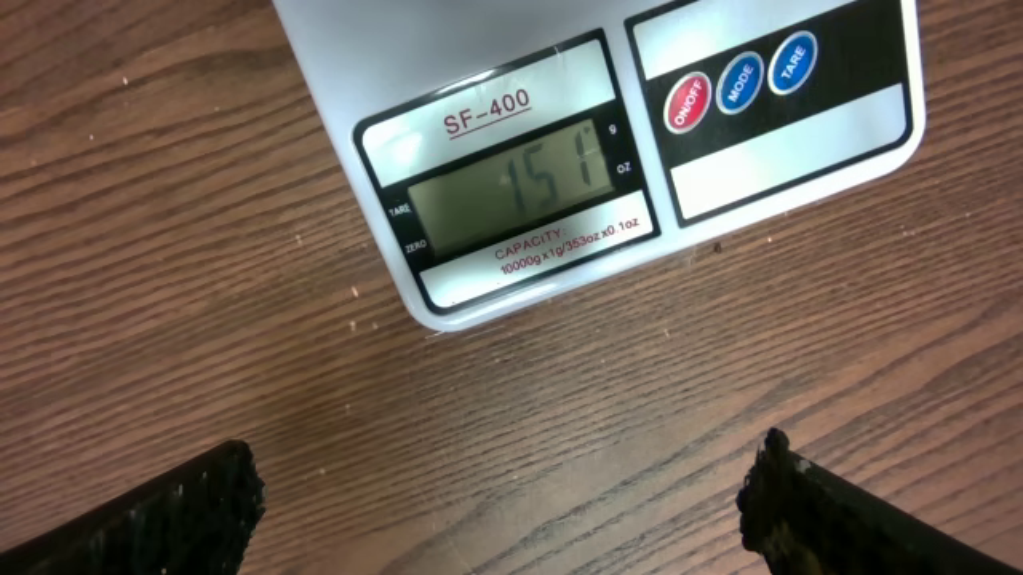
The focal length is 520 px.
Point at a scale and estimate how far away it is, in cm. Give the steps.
Pixel: (640, 146)
Edges: (344, 166), (899, 166)
Size in pixels = 899 - 344 = 555 px
Actual size: about 15.2 cm
Distance = focal length * actual size / size in pixels = 520 * 15.2 / 555 = 14.2 cm
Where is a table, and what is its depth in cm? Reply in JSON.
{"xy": [194, 240], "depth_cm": 15.6}
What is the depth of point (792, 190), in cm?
14.4
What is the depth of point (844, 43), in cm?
13.3
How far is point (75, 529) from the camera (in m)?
0.062
